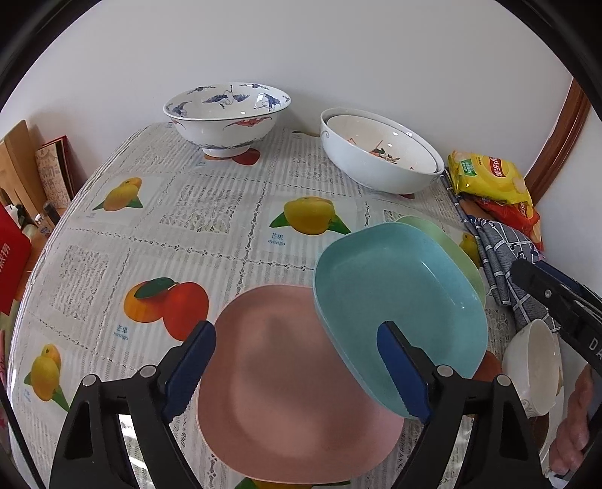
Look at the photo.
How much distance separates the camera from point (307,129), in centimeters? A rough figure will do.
39 cm.
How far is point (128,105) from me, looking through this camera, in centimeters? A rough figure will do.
30 cm.
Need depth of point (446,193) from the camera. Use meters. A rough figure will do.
0.36 m.
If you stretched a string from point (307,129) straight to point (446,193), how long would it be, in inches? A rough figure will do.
11 in.
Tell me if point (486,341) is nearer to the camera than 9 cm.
Nope.
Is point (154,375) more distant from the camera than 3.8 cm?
Yep.
